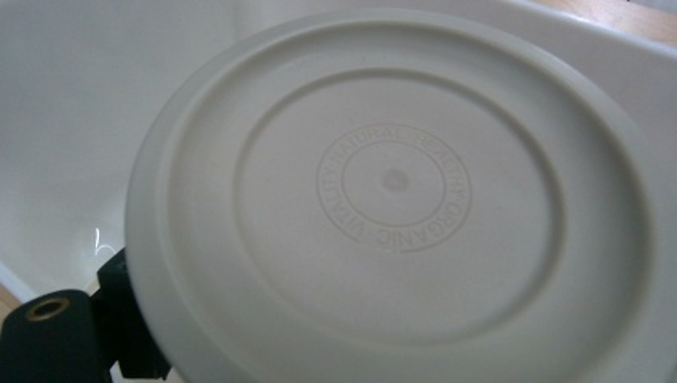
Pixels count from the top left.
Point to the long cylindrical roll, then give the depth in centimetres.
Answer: I can't find the long cylindrical roll in this picture.
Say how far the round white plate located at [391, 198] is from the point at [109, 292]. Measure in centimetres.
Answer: Estimated: 6.1 centimeters.
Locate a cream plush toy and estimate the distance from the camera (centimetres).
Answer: There isn't a cream plush toy in this view.
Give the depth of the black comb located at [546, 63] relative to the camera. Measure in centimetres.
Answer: I can't spot any black comb.
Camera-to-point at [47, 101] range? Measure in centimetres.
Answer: The camera is 11.7 centimeters from the point at [47, 101].
